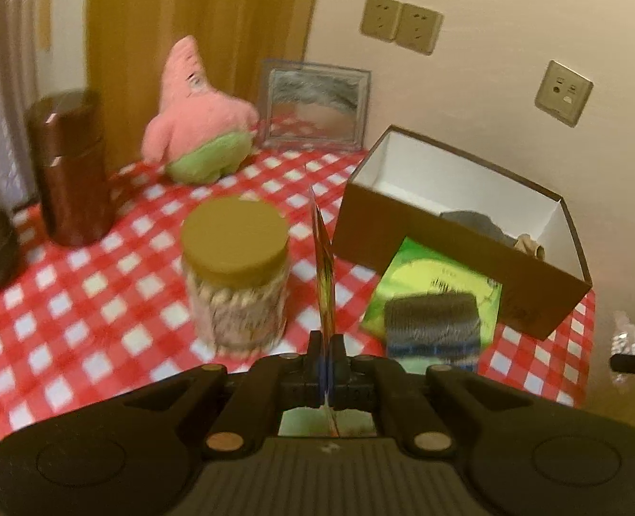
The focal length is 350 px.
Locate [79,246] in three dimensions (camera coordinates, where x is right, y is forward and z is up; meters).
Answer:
(-0.326, 0.405, 0.015)

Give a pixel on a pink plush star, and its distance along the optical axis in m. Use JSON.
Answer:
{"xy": [195, 120], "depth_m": 0.481}

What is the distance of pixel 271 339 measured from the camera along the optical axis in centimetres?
35.3

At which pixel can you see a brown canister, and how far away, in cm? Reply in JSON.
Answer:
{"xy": [72, 167], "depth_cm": 34.6}

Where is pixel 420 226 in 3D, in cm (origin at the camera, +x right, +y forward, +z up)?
(11.9, 39.8, 3.7)

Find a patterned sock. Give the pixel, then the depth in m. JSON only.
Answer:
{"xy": [429, 327], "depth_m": 0.305}

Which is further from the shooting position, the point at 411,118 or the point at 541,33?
the point at 411,118

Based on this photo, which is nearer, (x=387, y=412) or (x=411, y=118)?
(x=387, y=412)

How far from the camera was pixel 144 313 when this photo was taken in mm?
363

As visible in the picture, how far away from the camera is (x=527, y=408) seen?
0.065m

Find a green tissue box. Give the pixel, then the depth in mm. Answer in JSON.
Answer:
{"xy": [438, 280], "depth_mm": 356}

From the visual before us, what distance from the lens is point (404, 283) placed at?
0.350 meters

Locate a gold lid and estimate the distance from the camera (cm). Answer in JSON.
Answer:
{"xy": [235, 276], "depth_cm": 26.7}

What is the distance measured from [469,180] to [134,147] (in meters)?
0.601

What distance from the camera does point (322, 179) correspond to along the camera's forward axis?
0.627 m

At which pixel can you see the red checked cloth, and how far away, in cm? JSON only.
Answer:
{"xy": [76, 295], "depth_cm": 35.5}

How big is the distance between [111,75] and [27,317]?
38.1 cm

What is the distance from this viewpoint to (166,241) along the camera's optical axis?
0.449m

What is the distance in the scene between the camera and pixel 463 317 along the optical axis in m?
0.296

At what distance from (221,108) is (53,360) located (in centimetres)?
42.1

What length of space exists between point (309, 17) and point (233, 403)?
2.745 ft

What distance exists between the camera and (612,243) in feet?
1.569

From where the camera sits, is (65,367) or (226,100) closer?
(65,367)
